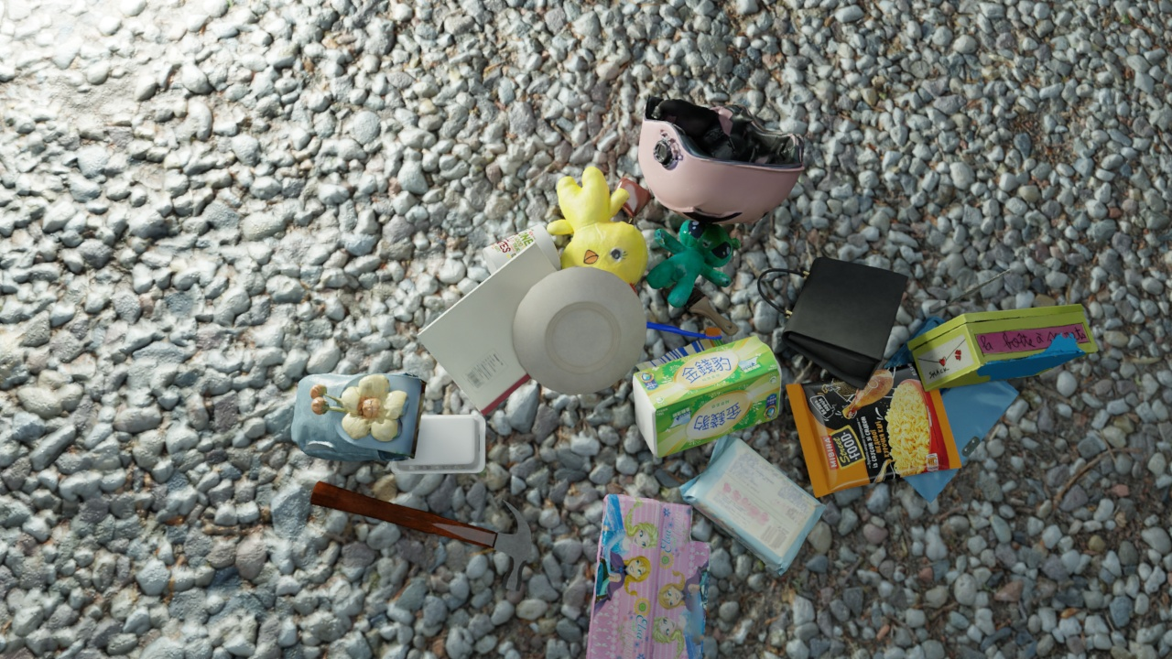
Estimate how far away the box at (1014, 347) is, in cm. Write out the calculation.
Edges: (913, 359), (1091, 331)
Real size: about 25.4 cm
Size in pixels = sqrt((1091 - 913)^2 + (359 - 331)^2) = 180 px
Focal length: about 840 px
Depth = focal length * real size / size in pixels = 840 * 25.4 / 180 = 118.5 cm
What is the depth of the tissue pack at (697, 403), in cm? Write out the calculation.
Edges: (635, 417), (779, 365)
Real size: about 21.5 cm
Size in pixels = sqrt((779 - 635)^2 + (417 - 365)^2) = 153 px
Depth = focal length * real size / size in pixels = 840 * 21.5 / 153 = 118.0 cm
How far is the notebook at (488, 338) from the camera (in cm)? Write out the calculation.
Edges: (437, 362), (555, 265)
Real size: about 21.3 cm
Size in pixels = sqrt((555 - 437)^2 + (362 - 265)^2) = 153 px
Depth = focal length * real size / size in pixels = 840 * 21.3 / 153 = 116.9 cm
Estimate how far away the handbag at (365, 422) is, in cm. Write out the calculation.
Edges: (292, 419), (420, 419)
Real size: about 16.5 cm
Size in pixels = 420 - 292 = 128 px
Depth = focal length * real size / size in pixels = 840 * 16.5 / 128 = 108.3 cm
